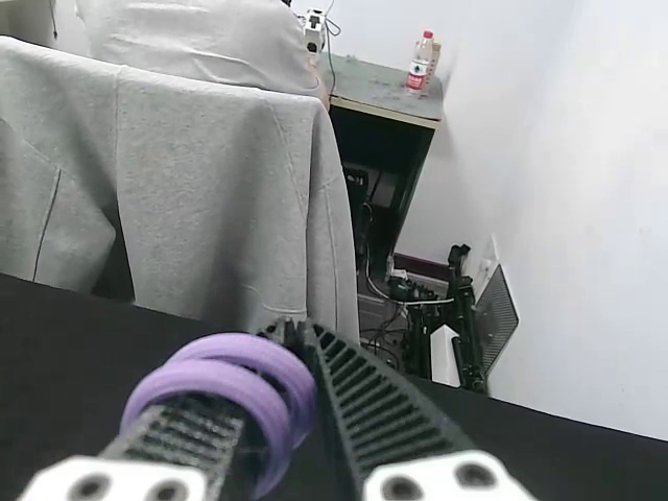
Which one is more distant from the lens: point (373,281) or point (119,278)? point (373,281)
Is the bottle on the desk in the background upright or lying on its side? Upright
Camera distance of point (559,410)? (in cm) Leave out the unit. 92.3
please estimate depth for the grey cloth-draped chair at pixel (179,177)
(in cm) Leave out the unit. 61.8
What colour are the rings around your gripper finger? The rings are purple.
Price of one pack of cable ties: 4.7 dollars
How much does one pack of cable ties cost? 4.7 dollars
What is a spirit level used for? A spirit level is used to check whether a surface is perfectly horizontal or vertical.
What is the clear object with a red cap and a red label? A plastic bottle
